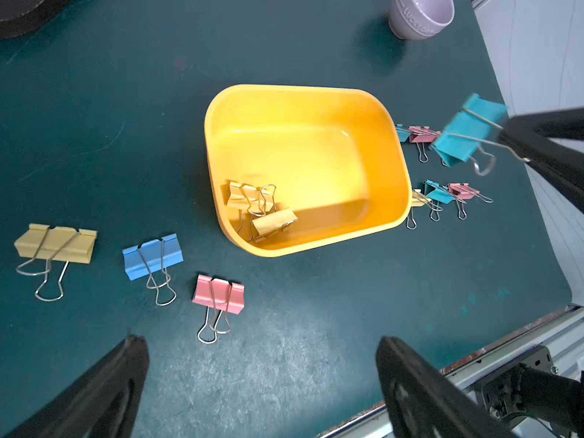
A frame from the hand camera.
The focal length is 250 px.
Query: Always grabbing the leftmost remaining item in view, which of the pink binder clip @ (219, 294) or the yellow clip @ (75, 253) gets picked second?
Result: the pink binder clip
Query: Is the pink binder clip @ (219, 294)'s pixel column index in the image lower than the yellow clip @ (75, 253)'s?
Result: no
